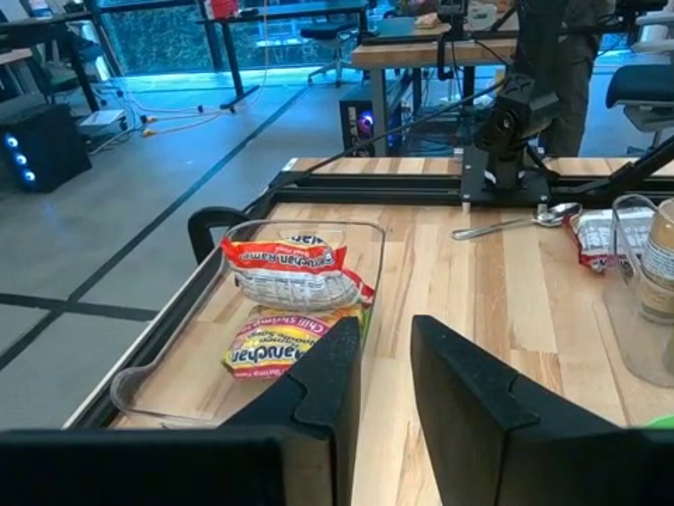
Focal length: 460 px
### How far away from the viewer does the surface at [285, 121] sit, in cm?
I'd say 399.4 cm.

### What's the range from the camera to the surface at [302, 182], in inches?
The surface at [302, 182] sits about 31.5 in away.

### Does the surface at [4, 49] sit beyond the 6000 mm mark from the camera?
no

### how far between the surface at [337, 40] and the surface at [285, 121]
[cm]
The distance is about 119.9 cm.

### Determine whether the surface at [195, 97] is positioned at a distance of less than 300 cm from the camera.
no

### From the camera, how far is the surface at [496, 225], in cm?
It's roughly 63.3 cm from the lens.

